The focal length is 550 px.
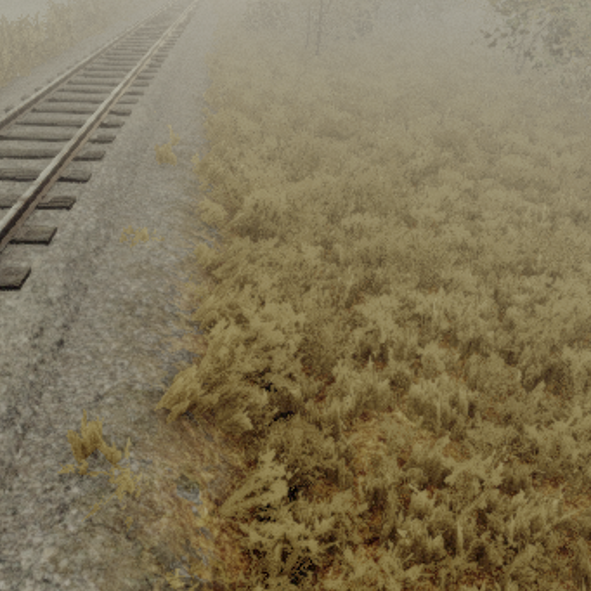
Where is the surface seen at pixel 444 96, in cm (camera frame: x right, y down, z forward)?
(414, -563, 1582)

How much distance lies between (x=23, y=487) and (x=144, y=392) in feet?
3.78

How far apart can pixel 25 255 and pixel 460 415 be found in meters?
4.63

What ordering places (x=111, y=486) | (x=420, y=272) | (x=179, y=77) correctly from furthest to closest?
1. (x=179, y=77)
2. (x=420, y=272)
3. (x=111, y=486)

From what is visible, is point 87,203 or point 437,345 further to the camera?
point 87,203

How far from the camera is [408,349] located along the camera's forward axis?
575 cm

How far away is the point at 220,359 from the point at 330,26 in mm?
19986

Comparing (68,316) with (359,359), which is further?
(359,359)

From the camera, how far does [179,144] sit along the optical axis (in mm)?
10090

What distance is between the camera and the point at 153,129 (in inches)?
424

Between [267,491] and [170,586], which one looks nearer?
[170,586]

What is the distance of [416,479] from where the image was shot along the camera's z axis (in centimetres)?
435

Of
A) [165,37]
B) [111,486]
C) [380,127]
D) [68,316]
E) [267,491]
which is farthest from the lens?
[165,37]

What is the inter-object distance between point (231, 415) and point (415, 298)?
2.77 meters

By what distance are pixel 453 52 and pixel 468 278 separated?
21.6 meters

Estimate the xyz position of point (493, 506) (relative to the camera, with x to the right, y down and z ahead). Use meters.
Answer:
(1.43, 1.54, 4.23)

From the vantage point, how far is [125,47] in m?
18.6

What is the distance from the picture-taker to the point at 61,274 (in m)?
5.54

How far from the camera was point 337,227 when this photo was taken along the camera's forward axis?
25.2 ft

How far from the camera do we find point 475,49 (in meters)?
25.3

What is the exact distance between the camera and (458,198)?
9466mm

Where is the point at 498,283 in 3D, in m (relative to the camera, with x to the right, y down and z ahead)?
(2.65, -0.17, 7.57)

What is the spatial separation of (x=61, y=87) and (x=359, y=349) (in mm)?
10814
